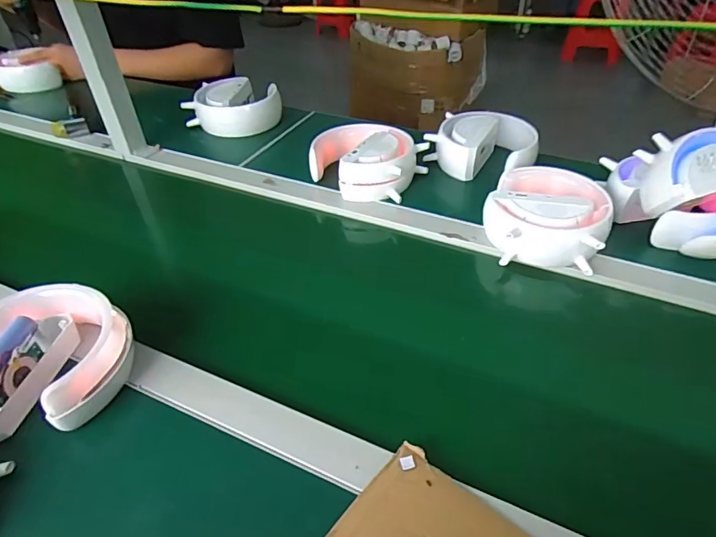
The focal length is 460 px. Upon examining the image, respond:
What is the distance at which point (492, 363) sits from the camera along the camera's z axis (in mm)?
538

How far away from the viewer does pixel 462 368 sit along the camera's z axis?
53.6 centimetres

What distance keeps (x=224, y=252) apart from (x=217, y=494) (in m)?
0.635

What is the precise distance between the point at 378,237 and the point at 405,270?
90mm

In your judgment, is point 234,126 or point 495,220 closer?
point 495,220

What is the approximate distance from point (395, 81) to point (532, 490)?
214.7 cm

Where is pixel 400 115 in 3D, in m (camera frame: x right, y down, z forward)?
(0.215, -0.771, 2.321)

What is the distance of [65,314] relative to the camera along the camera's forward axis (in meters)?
0.465

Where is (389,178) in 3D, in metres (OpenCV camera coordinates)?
(0.045, -0.127, 0.652)

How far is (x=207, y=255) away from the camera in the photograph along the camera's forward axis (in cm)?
98.0

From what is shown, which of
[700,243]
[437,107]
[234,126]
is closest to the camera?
[700,243]

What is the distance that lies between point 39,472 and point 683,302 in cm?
66.0

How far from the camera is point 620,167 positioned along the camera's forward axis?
2.026 ft

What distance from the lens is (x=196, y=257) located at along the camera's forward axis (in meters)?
0.967

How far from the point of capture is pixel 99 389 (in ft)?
1.328

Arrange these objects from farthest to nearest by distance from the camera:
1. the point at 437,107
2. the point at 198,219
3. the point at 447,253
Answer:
the point at 437,107 > the point at 198,219 > the point at 447,253

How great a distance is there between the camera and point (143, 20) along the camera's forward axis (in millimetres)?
981

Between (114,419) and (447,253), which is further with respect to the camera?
(447,253)

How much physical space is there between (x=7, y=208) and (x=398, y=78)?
1.863 metres

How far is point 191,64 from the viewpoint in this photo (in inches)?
43.54

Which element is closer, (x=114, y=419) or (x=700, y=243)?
(x=114, y=419)

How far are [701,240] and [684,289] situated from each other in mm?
62

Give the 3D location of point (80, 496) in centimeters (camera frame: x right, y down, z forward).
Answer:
(-22.6, 18.5, 38.1)
